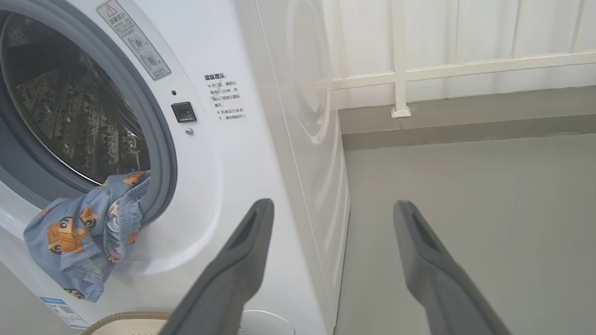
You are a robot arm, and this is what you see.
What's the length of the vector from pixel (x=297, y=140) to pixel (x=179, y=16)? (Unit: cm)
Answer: 17.8 centimetres
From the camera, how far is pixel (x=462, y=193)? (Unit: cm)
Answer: 75.1 centimetres
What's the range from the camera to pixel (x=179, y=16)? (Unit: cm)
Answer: 25.7 centimetres
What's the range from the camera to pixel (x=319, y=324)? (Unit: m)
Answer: 0.467 metres
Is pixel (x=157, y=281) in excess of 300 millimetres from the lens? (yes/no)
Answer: Yes
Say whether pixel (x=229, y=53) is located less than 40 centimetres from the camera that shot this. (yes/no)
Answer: Yes
